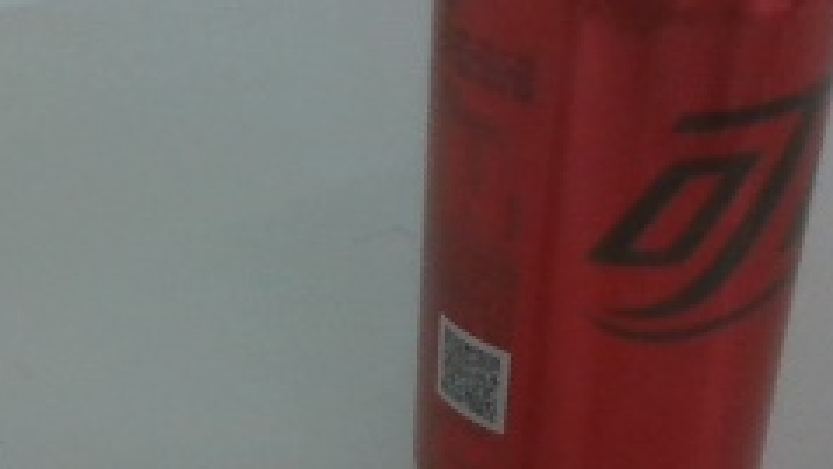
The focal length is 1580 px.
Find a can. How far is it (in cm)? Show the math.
Position in the image: (607, 250)
Edges: (423, 228), (792, 295)
Apparent span = √((792 − 423)² + (295 − 228)²) = 375 px
True span ≈ 5.3 cm
Distance = focal length × true span / apparent span = 1580 × 5.3 / 375 = 22.3 cm
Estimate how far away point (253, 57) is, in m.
0.532
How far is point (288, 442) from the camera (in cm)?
34.8
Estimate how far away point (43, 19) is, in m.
0.572
